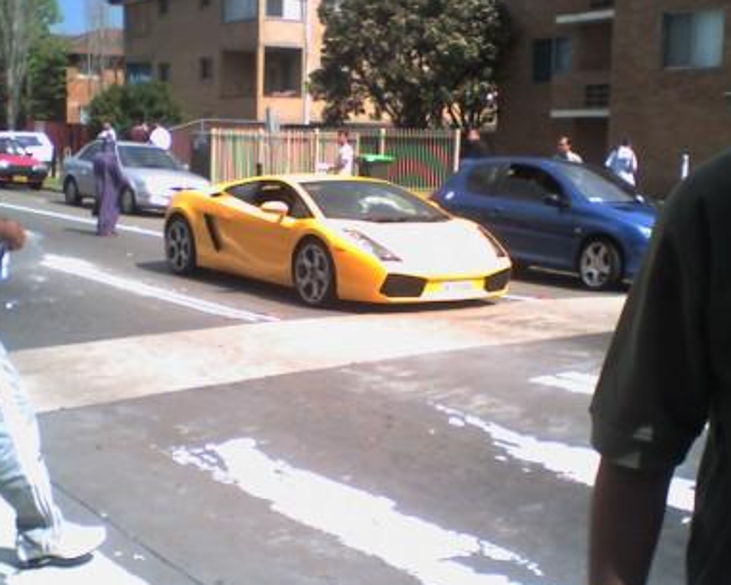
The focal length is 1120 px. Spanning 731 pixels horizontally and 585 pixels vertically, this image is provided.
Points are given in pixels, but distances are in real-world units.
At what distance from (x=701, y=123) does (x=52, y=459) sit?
25.9m

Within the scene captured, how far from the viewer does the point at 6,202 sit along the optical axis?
2464cm

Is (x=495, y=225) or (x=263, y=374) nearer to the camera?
(x=263, y=374)

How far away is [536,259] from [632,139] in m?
18.2

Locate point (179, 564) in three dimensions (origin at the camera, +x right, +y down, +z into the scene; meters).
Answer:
(-0.75, 1.09, 4.46)

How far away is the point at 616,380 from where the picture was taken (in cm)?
176

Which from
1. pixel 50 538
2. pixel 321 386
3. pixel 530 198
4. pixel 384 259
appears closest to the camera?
pixel 50 538

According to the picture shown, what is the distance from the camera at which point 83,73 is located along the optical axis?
73.3 metres

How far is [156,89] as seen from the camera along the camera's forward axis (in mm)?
41412

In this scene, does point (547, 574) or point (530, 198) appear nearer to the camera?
point (547, 574)

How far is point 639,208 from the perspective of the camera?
13278 mm

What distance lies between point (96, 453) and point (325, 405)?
5.36 ft

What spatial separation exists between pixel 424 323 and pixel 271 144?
62.9ft

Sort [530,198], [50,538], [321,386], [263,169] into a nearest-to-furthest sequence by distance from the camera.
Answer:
[50,538] < [321,386] < [530,198] < [263,169]

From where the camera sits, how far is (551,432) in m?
6.58

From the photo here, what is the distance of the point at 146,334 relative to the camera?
955 cm

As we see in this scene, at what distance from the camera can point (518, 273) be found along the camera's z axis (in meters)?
14.5

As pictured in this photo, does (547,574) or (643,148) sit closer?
(547,574)

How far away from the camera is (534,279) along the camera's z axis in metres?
14.1

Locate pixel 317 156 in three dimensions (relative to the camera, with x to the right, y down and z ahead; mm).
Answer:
(-1243, -3521, 28964)

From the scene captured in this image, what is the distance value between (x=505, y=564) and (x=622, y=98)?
2799 cm

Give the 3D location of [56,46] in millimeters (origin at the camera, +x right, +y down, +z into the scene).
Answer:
(-18895, -15027, 67920)

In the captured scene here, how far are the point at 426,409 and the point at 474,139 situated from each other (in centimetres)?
1740
